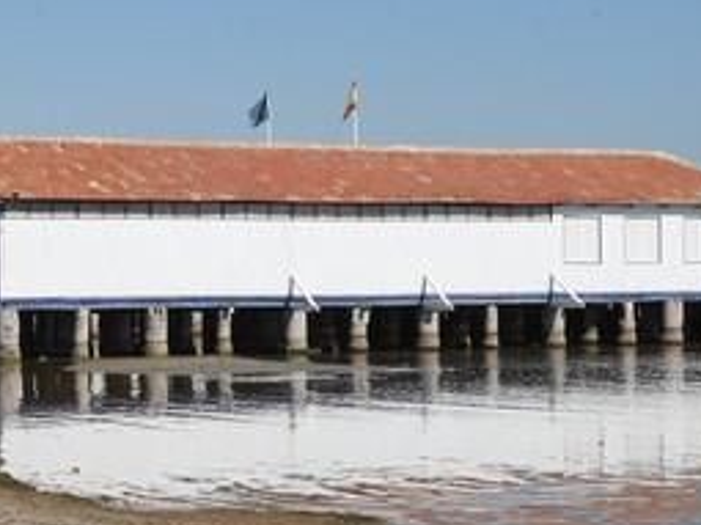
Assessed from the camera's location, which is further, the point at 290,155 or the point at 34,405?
the point at 290,155

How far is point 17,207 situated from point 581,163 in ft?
65.7

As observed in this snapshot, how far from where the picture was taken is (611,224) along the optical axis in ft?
196

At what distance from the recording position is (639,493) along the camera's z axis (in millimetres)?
25222

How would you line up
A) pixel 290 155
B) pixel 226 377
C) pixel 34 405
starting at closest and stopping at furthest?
pixel 34 405
pixel 226 377
pixel 290 155

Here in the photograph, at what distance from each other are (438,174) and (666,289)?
804 centimetres

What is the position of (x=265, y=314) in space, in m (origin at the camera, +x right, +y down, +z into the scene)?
(-2.41, 1.48, 57.35)

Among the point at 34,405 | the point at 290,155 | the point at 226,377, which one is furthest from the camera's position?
the point at 290,155

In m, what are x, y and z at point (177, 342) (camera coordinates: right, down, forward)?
(-4.71, 2.17, 54.93)

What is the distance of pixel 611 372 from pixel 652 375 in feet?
3.83

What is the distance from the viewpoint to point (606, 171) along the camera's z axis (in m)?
61.9

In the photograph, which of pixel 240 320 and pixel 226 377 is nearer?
pixel 226 377

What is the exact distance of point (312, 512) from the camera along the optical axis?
73.8ft

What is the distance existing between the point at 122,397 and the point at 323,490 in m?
16.1

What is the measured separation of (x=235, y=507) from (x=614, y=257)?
125 feet

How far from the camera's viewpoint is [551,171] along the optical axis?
199 ft

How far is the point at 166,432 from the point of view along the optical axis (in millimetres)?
32808

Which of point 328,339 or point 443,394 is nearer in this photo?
point 443,394

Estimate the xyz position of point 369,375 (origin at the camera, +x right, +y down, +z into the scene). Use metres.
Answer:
(0.44, 2.61, 47.06)

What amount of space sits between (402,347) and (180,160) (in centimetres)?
883

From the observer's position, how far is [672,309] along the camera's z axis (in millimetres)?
61021

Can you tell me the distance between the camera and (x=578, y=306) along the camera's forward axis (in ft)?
194

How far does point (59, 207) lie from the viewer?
4980 cm
